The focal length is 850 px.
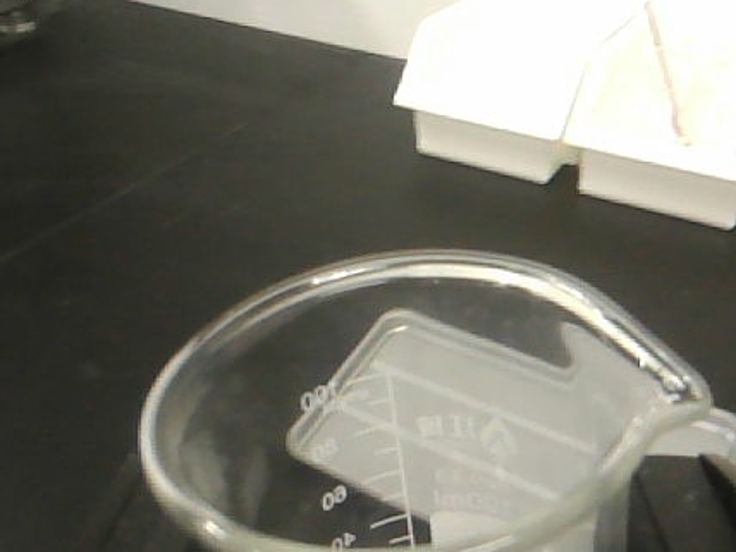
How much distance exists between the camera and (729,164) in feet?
2.051

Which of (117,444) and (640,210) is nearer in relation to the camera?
(117,444)

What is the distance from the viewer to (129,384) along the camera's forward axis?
53.2 cm

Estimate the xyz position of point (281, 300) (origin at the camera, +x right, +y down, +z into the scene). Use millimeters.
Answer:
(-13, 4, 129)

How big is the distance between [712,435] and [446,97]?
0.385m

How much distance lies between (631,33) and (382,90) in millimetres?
283

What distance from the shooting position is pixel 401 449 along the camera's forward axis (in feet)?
0.463

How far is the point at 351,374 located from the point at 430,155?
0.667 metres

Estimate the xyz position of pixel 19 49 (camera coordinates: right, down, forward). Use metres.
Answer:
(-0.404, -0.265, 1.033)

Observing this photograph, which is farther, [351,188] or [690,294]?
[351,188]

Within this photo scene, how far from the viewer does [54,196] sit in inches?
28.89

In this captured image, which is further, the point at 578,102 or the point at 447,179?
the point at 447,179

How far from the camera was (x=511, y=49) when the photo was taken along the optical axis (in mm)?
874

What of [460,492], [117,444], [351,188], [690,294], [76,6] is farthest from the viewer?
[76,6]

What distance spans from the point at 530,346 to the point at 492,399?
1.2 centimetres

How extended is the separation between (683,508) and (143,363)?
0.487 m

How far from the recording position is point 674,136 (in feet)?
2.513

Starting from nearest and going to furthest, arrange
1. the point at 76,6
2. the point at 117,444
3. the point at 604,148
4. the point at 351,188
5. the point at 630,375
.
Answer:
the point at 630,375 < the point at 117,444 < the point at 604,148 < the point at 351,188 < the point at 76,6

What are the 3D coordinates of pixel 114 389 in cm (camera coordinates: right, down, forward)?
(-15.3, 6.9, 52.8)

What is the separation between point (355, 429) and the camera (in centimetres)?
13.6

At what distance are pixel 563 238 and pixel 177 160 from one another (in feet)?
1.173

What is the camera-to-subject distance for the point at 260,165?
2.546ft

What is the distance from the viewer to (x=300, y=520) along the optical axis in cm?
12.1
